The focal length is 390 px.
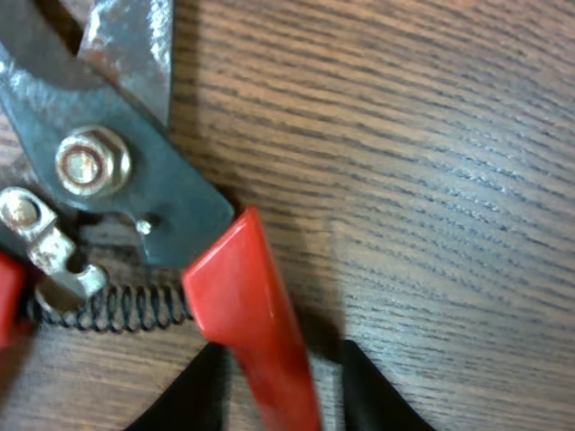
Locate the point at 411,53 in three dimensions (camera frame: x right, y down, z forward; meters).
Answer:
(0.025, -0.032, 0.077)

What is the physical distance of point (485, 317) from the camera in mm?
99

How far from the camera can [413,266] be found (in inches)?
3.64

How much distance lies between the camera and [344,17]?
7.3cm

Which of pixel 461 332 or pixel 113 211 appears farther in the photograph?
pixel 461 332

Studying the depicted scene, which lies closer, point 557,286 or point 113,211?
point 113,211

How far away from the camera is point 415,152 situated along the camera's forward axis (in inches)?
3.28

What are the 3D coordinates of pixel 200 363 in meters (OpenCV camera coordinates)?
(-0.017, 0.029, 0.076)

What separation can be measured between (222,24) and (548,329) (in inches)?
4.29

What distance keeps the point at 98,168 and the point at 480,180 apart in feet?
0.26

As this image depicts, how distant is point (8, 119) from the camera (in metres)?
0.07

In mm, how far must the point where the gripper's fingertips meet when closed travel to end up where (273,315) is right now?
22

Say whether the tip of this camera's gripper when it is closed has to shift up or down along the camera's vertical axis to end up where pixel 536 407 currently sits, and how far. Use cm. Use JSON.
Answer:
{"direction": "down", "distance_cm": 2.1}

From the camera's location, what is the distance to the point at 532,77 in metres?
0.08

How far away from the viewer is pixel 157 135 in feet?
0.23

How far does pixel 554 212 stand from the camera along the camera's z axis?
0.09m

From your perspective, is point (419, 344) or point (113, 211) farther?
point (419, 344)

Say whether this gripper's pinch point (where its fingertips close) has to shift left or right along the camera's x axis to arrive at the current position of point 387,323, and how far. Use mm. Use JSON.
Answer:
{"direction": "right", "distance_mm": 26}

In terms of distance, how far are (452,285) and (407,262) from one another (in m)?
0.01

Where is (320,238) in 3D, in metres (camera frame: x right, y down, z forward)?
(0.007, 0.005, 0.088)

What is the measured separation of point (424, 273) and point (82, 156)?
77 millimetres

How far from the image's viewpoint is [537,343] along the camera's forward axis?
104mm

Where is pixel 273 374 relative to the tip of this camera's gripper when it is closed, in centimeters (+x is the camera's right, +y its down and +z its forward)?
(-0.2, 0.0, -1.1)

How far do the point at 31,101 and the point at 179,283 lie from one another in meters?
0.04
